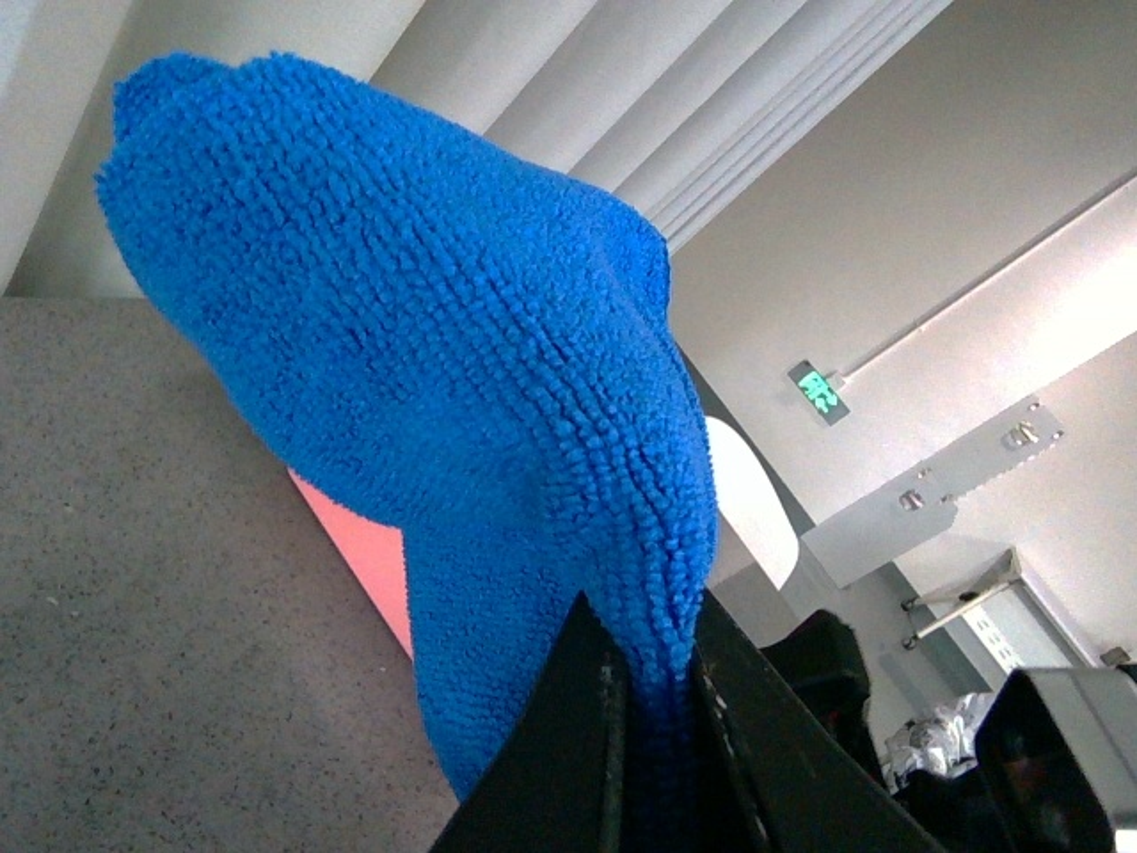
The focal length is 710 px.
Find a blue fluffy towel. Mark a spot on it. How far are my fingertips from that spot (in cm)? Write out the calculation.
Where the fingertips would meet: pixel (630, 586), depth ≈ 10.2 cm
Blue fluffy towel: pixel (429, 311), depth ≈ 8.7 cm
Forward = object depth - fingertip depth = 8.7 - 10.2 = -1.5 cm
Right of the fingertips ≈ -2.6 cm
Down from the fingertips ≈ -3.7 cm
Total distance = √(forward² + right² + down²) = √((-1.5)² + (-2.6)² + (-3.7)²) = 4.8 cm
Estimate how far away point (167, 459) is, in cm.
46.7
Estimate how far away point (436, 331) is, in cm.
8.8
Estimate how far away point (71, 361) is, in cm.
46.1
